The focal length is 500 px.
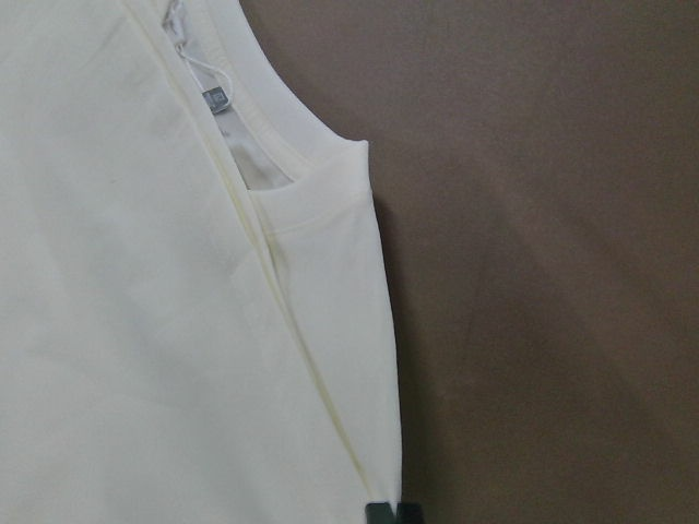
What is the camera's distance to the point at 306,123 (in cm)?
24.3

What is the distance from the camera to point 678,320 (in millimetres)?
190

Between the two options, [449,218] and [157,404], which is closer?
[449,218]

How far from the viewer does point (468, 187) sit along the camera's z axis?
0.716 feet

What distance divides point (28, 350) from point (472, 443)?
0.234 m

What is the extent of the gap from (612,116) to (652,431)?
0.124 m

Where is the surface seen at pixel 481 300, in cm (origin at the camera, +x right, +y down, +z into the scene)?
(5.4, 1.7, 21.1)

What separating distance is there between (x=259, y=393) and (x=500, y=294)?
115mm

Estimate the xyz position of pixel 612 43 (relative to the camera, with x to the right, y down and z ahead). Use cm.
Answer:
(10.8, -9.0, 20.9)

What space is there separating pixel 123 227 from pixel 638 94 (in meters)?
0.247

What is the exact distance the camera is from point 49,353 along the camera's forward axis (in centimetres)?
26.8

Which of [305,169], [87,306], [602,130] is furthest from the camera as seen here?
[87,306]

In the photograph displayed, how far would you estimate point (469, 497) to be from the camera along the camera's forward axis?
0.665ft

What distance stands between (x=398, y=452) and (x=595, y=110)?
15.8 cm

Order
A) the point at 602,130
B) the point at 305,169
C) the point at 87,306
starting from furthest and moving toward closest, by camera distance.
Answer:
the point at 87,306, the point at 305,169, the point at 602,130

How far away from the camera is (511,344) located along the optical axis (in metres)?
0.206

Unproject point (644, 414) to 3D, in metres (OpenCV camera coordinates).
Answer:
(0.111, 0.058, 0.189)

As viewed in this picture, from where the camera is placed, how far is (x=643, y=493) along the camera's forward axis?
0.186m

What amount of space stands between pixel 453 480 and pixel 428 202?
11.7 cm

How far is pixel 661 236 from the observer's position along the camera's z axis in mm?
195

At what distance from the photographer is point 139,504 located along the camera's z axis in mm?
241

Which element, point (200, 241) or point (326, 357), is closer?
point (326, 357)
